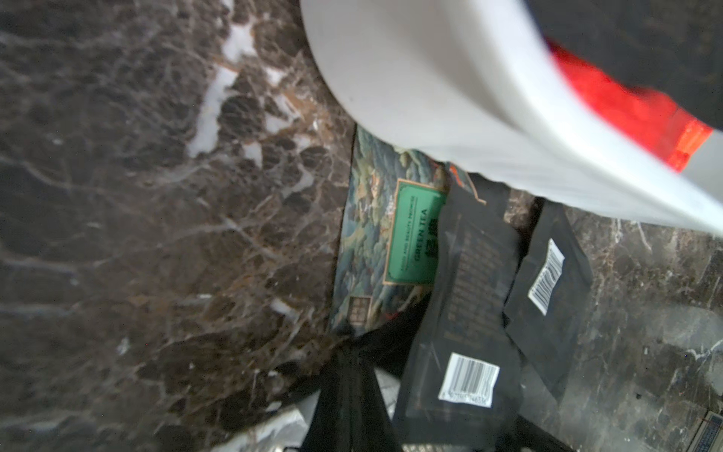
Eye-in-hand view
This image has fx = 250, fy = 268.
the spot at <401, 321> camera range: 10 cm
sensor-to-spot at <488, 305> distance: 11 cm
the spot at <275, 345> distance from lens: 9 cm
